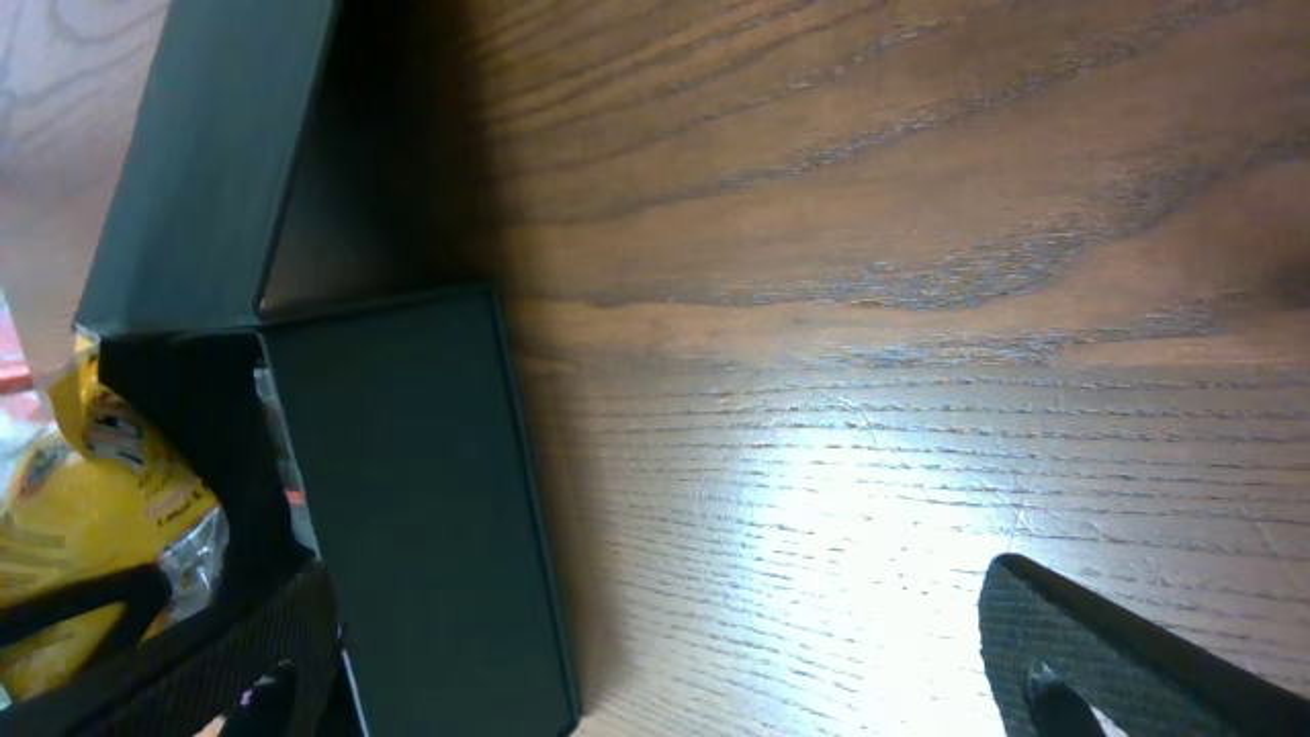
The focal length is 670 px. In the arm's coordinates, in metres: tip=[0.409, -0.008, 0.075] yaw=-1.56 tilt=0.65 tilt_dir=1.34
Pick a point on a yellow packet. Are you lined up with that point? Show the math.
Yellow packet: pixel (111, 510)
Going straight down, the gripper lands at: (863, 428)
Error right in the image ≈ -0.240 m
Error up in the image ≈ -0.060 m
Image right, in the arm's axes = (cos(yaw), sin(yaw)) = (cos(-1.56), sin(-1.56)) = (0.011, -1.000)
Image up, in the arm's axes = (-sin(yaw), cos(yaw)) = (1.000, 0.011)
Move = error right × image right + error up × image up = -0.240 × (0.011, -1.000) + (-0.060) × (1.000, 0.011) = (-0.063, 0.239) m
Goal = tip + move = (0.409, -0.008) + (-0.063, 0.239) = (0.346, 0.231) m
Distance to move = √((-0.063)² + 0.239²) = 0.247 m
Lined up (within 0.02 m)? 0.247 ≥ 0.02, so no
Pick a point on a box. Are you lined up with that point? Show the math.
Box: pixel (394, 367)
Going straight down, the gripper lands at: (863, 428)
Error right in the image ≈ -0.132 m
Error up in the image ≈ 0.001 m
Image right, in the arm's axes = (cos(yaw), sin(yaw)) = (cos(-1.56), sin(-1.56)) = (0.011, -1.000)
Image up, in the arm's axes = (-sin(yaw), cos(yaw)) = (1.000, 0.011)
Move = error right × image right + error up × image up = -0.132 × (0.011, -1.000) + 0.001 × (1.000, 0.011) = (0.000, 0.132) m
Goal = tip + move = (0.409, -0.008) + (0.000, 0.132) = (0.409, 0.124) m
Distance to move = √(0.000² + 0.132²) = 0.132 m
Lined up (within 0.02 m)? 0.132 ≥ 0.02, so no
